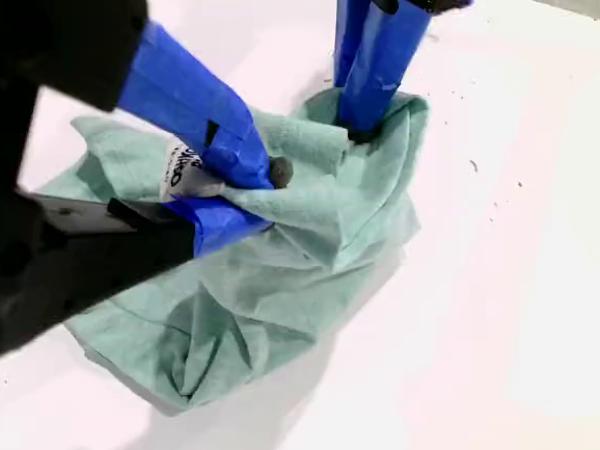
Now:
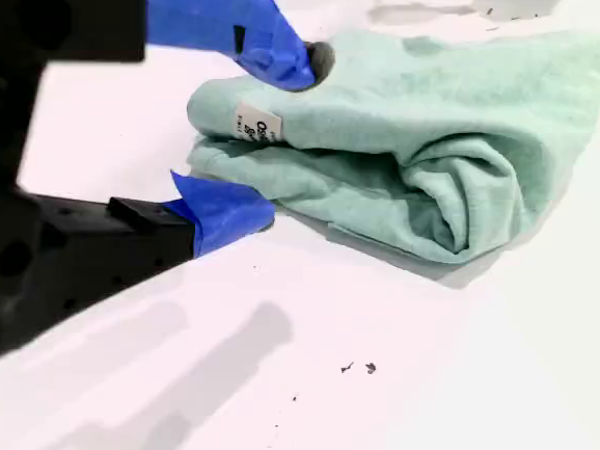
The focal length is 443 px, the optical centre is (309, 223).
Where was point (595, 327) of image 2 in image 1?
[316, 435]
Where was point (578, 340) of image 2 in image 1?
[298, 447]
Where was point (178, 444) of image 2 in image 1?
out of view
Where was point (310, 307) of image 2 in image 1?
[72, 404]
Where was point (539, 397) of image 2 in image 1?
out of view
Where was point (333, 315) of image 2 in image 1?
[91, 414]
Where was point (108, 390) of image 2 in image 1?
out of view
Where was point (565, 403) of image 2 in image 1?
out of view
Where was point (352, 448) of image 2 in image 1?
out of view
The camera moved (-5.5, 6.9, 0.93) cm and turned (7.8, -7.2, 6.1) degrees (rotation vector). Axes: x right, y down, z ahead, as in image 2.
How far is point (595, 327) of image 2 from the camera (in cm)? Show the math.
Match in image 1: (316, 435)
Lens distortion: too large to triangulate
Depth by eye ≈ 14.0 cm
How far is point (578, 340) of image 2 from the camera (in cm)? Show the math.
Match in image 1: (298, 447)
Lens distortion: too large to triangulate
Depth by eye ≈ 13.7 cm
